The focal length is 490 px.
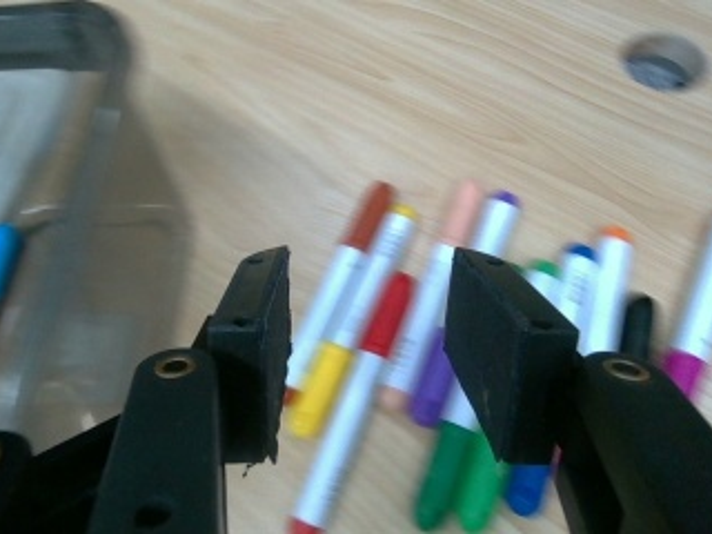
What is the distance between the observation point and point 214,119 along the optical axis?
0.325 meters

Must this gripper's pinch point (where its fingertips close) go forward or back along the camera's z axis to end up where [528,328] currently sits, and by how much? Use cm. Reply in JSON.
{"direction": "back", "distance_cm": 3.8}

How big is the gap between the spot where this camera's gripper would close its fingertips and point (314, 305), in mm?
142

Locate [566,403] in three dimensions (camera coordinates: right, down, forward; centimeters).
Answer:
(3.2, 2.1, 7.6)

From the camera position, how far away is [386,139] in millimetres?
310

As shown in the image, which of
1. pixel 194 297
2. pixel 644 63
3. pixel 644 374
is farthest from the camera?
pixel 644 63

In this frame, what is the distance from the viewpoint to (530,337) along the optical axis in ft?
0.243

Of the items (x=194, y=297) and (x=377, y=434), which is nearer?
(x=377, y=434)

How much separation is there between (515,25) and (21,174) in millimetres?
354

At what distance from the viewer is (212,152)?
0.314 metres

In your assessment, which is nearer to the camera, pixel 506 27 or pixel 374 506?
pixel 374 506

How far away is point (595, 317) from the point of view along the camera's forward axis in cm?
24.3

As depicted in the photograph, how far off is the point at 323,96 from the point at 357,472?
0.774ft

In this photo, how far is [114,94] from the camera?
168 mm

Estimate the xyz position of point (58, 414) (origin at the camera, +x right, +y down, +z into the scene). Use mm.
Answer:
(-159, 80, 248)

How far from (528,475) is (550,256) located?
116 mm

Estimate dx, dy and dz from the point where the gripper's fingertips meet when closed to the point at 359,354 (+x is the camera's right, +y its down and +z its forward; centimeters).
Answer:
(0.1, 3.7, 12.8)

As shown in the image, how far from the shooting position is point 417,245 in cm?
27.8

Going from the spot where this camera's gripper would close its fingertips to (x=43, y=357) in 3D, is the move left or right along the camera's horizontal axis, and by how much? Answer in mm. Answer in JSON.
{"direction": "left", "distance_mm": 92}

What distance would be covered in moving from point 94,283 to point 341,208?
0.155 meters

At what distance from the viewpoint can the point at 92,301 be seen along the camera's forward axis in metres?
0.273

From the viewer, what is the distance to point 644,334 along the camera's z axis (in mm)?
237

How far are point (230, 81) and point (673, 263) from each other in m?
0.297

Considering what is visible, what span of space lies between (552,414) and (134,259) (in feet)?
0.873

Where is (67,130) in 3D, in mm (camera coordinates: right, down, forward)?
(-205, -98, 328)

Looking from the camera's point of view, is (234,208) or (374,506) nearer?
(374,506)

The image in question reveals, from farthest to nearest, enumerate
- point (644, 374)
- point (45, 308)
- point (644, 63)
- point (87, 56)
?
point (644, 63) > point (87, 56) > point (45, 308) > point (644, 374)
